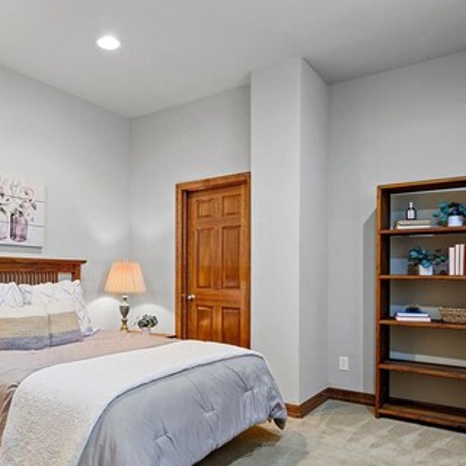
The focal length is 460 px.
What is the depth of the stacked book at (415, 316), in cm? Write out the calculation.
Endpoints: (394, 317), (431, 317)
True size ≈ 28.8 cm
Size in pixels = 431 − 394 = 37 px
Depth = focal length × true size ÷ size in pixels = 460 × 28.8 ÷ 37 = 358.1 cm
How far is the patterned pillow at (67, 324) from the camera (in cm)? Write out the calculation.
Endpoints: (64, 301), (64, 344)
True size ≈ 31.2 cm
Size in pixels = 344 − 301 = 43 px
Depth = focal length × true size ÷ size in pixels = 460 × 31.2 ÷ 43 = 333.8 cm
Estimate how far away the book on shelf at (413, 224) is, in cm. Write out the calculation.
Endpoints: (394, 224), (432, 223)
True size ≈ 29.3 cm
Size in pixels = √((432 − 394)² + (224 − 223)²) = 38 px
Depth = focal length × true size ÷ size in pixels = 460 × 29.3 ÷ 38 = 354.7 cm
